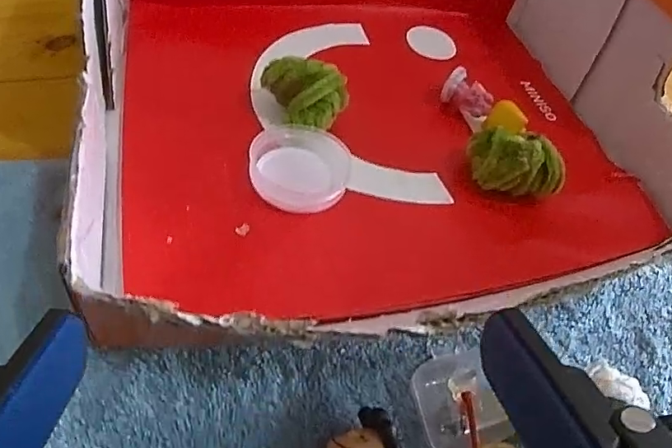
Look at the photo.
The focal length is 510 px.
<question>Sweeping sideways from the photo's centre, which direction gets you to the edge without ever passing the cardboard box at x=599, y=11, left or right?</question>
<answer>left</answer>
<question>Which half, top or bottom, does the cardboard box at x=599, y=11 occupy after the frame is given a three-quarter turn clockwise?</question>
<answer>top</answer>
